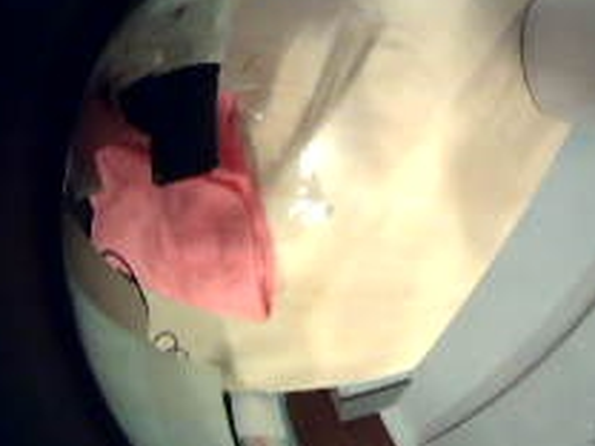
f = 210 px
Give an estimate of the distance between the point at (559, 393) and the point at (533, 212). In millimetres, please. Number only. 674
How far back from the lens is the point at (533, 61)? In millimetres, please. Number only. 75
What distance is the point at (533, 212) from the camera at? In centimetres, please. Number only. 39.2
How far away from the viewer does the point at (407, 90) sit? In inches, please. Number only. 5.1
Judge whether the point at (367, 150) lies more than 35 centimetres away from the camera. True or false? false
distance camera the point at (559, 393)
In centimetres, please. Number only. 20.8
